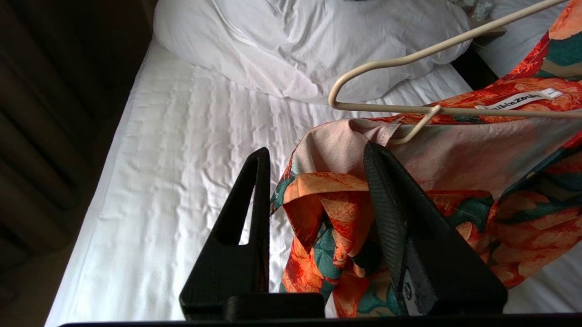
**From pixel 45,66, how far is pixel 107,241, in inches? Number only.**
44.1

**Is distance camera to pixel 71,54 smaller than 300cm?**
Yes

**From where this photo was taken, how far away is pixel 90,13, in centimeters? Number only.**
149.6

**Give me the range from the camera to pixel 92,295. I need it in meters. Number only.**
0.558

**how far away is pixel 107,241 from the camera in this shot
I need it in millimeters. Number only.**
631

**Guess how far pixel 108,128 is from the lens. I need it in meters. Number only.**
1.633

